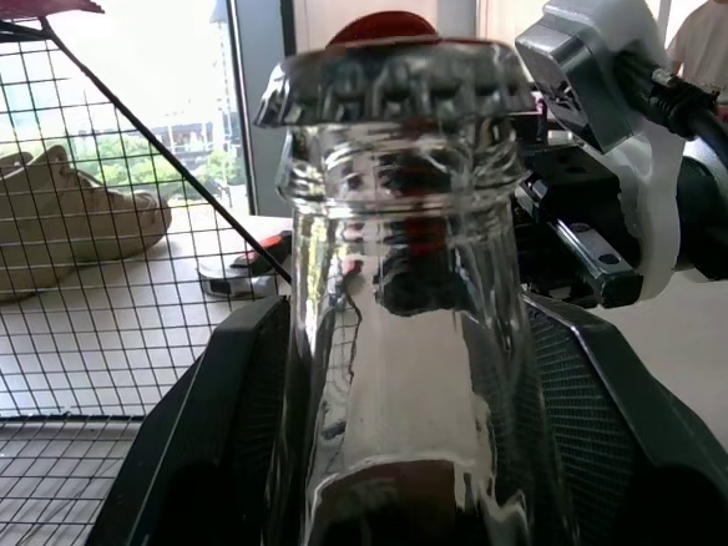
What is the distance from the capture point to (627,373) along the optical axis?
0.216 ft

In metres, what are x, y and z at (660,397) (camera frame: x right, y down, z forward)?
(0.038, 0.016, 0.063)

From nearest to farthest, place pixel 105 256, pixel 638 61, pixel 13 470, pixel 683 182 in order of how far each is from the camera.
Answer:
pixel 638 61
pixel 683 182
pixel 13 470
pixel 105 256

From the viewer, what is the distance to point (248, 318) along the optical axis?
3.07 inches

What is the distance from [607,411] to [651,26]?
11.5 cm

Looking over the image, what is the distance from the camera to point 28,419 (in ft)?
0.904

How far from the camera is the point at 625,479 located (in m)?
0.059

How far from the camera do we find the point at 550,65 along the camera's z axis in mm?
136

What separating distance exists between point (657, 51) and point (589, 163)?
4.2cm

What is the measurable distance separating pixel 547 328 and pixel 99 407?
0.285 metres

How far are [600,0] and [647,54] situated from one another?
19 millimetres

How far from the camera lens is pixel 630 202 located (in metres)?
0.160

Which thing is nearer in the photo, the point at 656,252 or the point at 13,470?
the point at 656,252

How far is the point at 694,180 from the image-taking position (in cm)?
16.7

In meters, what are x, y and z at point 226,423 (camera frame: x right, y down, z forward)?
(-0.017, 0.019, 0.060)

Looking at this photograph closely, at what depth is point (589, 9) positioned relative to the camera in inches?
5.15

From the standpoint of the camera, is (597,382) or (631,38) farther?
(631,38)

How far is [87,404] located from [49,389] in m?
0.037

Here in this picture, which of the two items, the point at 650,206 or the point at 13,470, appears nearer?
the point at 650,206

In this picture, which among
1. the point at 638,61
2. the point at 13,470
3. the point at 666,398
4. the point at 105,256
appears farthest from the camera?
the point at 105,256

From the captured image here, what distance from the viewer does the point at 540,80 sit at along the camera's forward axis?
0.153m

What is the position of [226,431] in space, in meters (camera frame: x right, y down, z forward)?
(-0.017, 0.020, 0.060)

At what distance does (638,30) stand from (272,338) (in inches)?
4.89
